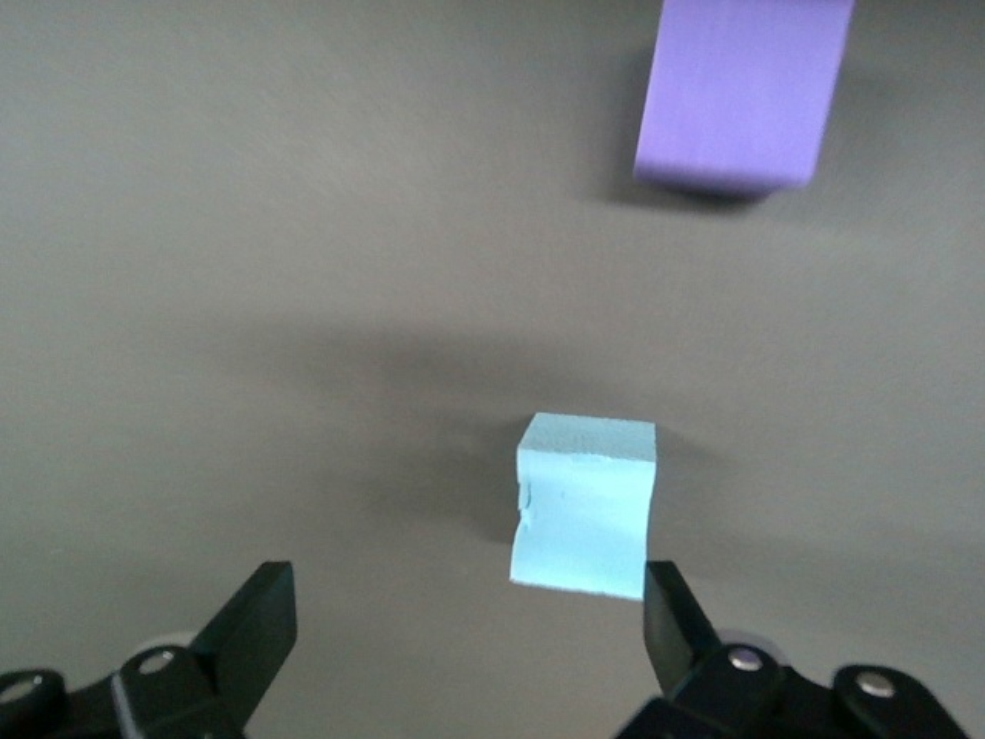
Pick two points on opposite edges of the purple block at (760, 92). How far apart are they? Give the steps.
Real size ≈ 6.3 cm
Endpoints: (649, 72), (829, 105)
Size in pixels = √((829 − 649)² + (105 − 72)²) = 183 px
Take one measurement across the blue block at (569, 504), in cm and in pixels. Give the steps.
Real size ≈ 5.4 cm
Endpoints: (517, 499), (649, 512)
Size in pixels = √((649 − 517)² + (512 − 499)²) = 133 px
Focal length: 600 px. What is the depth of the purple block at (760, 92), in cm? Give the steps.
Distance from the camera = focal length × real size ÷ size in pixels = 600 × 6.3 ÷ 183 = 20.7 cm
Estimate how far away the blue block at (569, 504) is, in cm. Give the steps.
Distance from the camera = focal length × real size ÷ size in pixels = 600 × 5.4 ÷ 133 = 24.4 cm
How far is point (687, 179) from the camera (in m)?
0.240
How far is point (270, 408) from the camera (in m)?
0.340
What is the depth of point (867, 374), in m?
0.271
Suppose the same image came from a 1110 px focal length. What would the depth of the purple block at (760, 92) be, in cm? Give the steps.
Distance from the camera = focal length × real size ÷ size in pixels = 1110 × 6.3 ÷ 183 = 38.2 cm
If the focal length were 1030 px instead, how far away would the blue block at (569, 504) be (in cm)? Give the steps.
Distance from the camera = focal length × real size ÷ size in pixels = 1030 × 5.4 ÷ 133 = 41.8 cm
